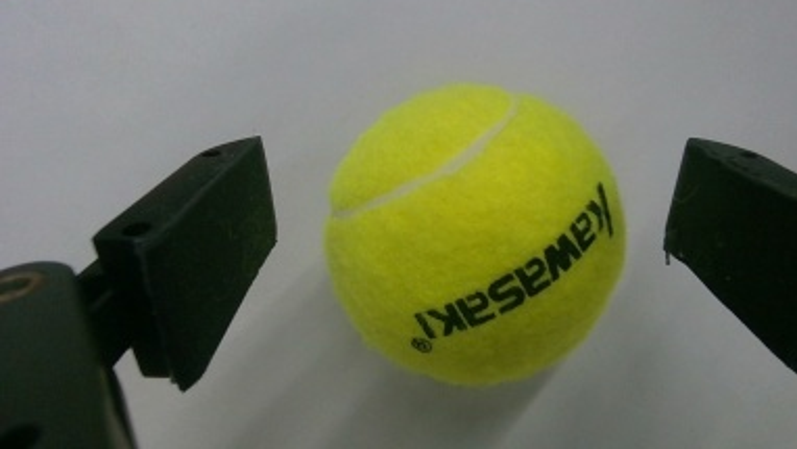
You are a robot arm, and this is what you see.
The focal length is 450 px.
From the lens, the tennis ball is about 7.3 cm away.
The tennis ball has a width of 5.6 cm.
